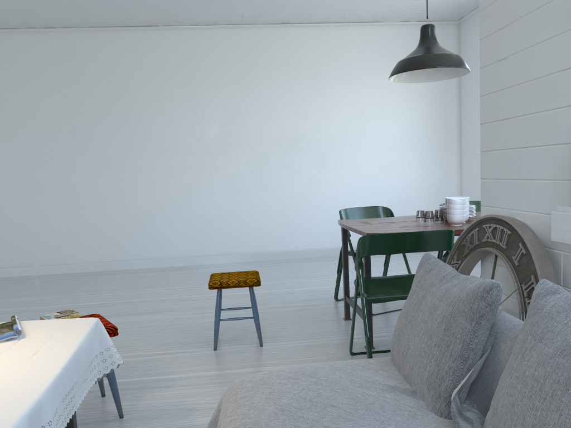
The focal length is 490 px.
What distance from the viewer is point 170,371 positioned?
3.57m

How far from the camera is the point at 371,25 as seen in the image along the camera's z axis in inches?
306

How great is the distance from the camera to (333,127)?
7.86m

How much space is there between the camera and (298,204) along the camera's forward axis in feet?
26.0

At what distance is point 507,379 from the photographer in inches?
58.3

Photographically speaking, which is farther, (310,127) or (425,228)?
(310,127)

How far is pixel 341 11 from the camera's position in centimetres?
718

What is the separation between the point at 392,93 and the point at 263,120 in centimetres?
212

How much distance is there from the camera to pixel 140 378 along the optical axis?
3487 millimetres

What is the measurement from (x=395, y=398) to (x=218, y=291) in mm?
2351

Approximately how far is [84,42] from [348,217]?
502 cm

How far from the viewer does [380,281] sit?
3.60 metres

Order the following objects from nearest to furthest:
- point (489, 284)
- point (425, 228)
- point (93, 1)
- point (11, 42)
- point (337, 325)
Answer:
point (489, 284) < point (425, 228) < point (337, 325) < point (93, 1) < point (11, 42)

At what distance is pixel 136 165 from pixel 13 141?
5.99 feet

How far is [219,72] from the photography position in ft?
25.0

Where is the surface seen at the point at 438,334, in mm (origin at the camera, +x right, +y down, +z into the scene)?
(556, 406, 1797)

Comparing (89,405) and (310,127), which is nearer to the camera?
(89,405)

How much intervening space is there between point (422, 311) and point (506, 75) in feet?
4.20

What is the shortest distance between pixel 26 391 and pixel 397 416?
1249mm

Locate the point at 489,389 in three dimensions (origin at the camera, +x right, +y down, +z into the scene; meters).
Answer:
(0.71, 0.59, 1.73)

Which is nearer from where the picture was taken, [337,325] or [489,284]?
[489,284]

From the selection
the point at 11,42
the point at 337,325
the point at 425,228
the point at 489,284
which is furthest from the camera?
the point at 11,42

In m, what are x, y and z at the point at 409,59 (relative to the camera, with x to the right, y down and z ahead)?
(0.98, -1.29, 3.91)
